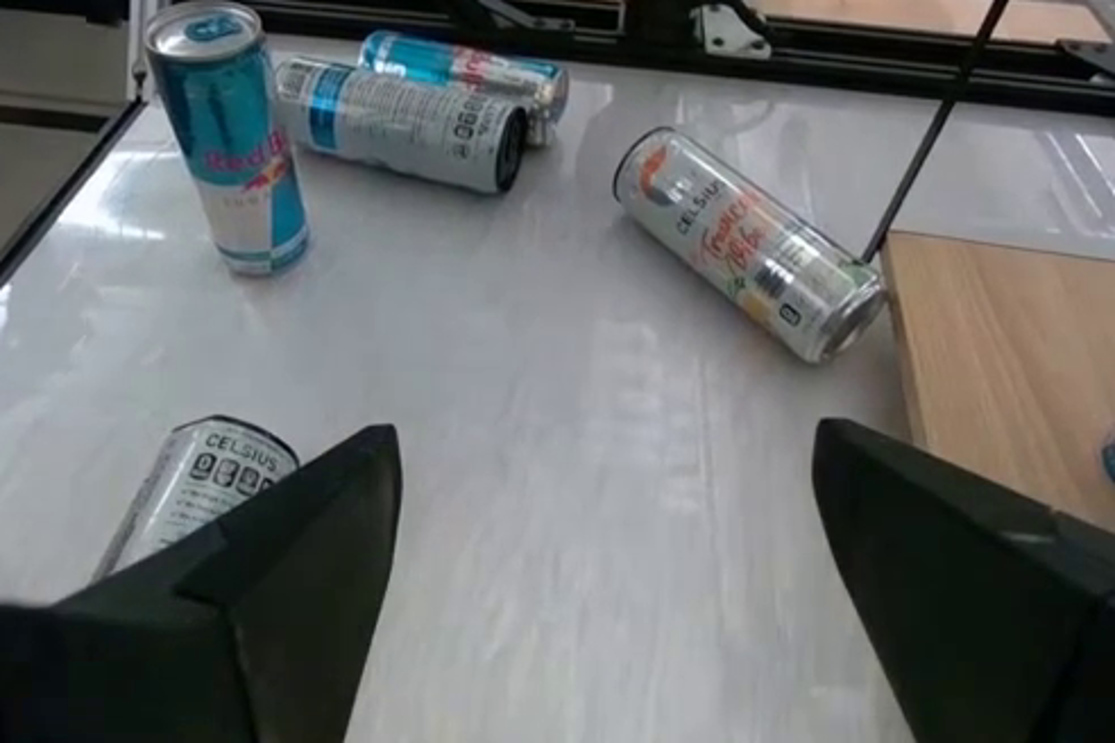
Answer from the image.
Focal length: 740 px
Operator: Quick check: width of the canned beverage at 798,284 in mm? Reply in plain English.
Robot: 54 millimeters or so.
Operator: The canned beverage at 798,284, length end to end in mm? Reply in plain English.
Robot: It comes to about 159 millimeters.
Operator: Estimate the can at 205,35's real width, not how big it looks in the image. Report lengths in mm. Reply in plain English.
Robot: About 48 millimeters.
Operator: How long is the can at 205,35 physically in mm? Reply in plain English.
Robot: 138 millimeters, roughly.
